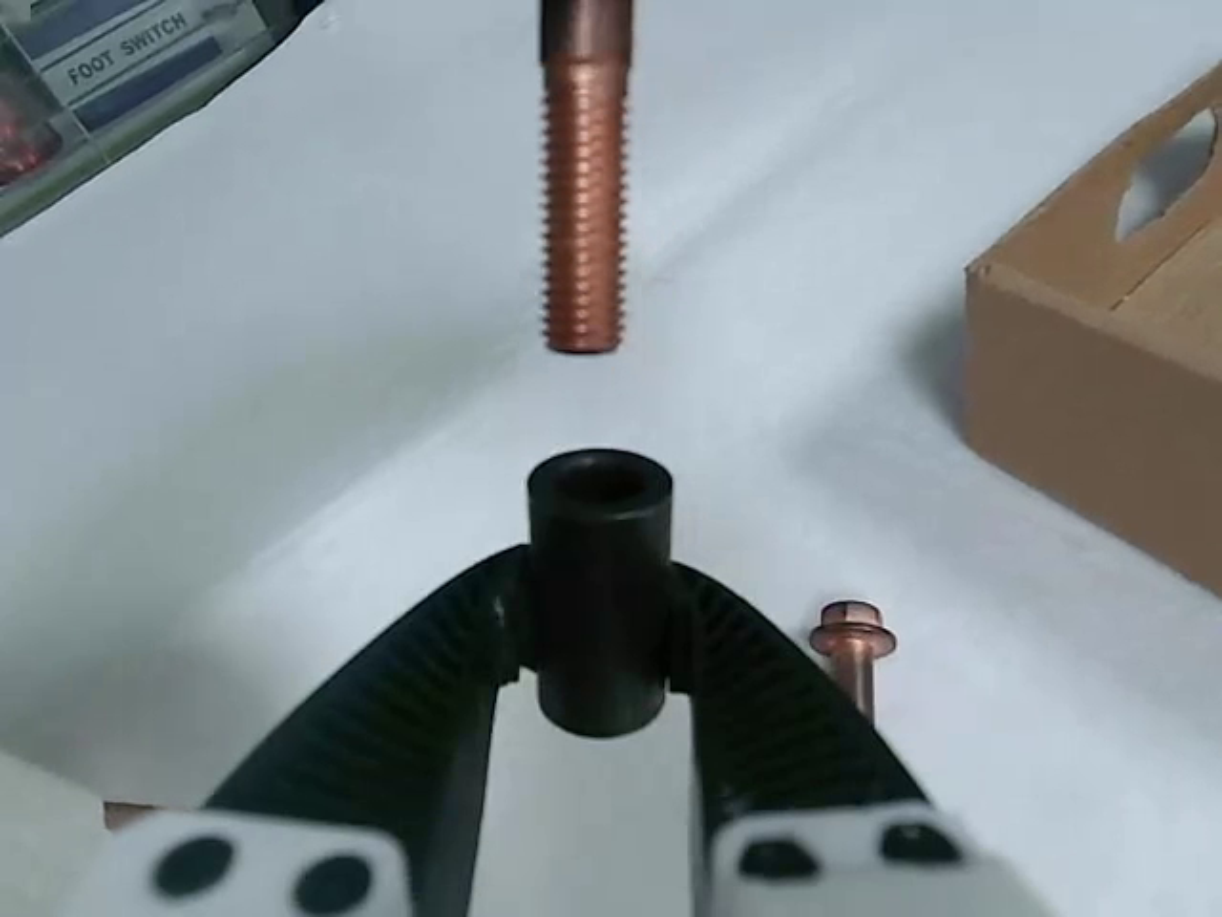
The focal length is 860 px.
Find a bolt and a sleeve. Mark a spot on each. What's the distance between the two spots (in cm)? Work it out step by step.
Bolt: pixel (583, 211), depth ≈ 9.2 cm
Sleeve: pixel (600, 583), depth ≈ 12.2 cm
Difference in the image plane ≈ 4.4 cm
Depth difference = 12.2 - 9.2 = 3.0 cm
Total distance = √(difference in the image plane² + depth difference²) = √(4.4² + 3.0²) = 5.3 cm
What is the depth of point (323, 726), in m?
0.094
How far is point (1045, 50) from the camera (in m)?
0.368
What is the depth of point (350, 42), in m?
0.554
